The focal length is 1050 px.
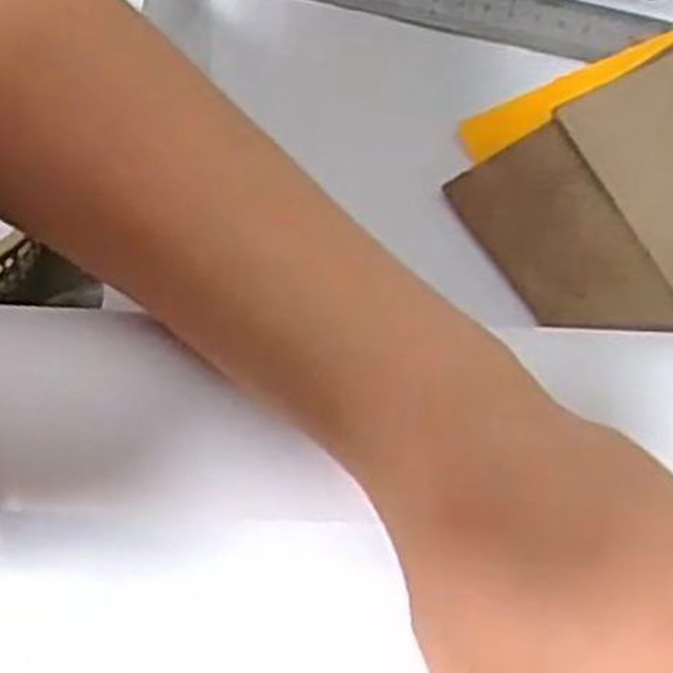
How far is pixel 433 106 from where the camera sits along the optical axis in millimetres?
395

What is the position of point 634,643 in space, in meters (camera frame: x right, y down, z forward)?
(0.066, 0.068, 0.259)

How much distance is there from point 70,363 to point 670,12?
27.8 centimetres

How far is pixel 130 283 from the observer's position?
289 millimetres

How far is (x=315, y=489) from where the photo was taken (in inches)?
12.33

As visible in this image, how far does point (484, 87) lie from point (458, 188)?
0.046m

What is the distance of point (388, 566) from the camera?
12.97 inches

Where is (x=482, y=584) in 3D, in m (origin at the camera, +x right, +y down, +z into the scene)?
(0.032, 0.055, 0.254)

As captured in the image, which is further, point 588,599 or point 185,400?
point 185,400

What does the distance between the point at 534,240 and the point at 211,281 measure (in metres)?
0.158

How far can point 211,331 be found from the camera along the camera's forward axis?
27.3cm

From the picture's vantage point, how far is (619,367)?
0.332 meters

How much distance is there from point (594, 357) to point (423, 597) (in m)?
0.106

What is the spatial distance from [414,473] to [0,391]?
123mm

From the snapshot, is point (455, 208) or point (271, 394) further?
point (455, 208)

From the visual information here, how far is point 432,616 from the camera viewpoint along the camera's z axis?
0.869 feet

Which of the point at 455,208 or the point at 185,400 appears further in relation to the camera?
the point at 455,208

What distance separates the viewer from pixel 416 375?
0.839 feet

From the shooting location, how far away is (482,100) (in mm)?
400

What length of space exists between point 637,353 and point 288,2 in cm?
18.5

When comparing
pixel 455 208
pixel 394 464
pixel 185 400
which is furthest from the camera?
pixel 455 208

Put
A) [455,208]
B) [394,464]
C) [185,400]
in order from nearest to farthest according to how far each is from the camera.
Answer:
[394,464]
[185,400]
[455,208]

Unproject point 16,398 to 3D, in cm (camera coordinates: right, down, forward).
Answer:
(-9.1, 1.8, 29.5)
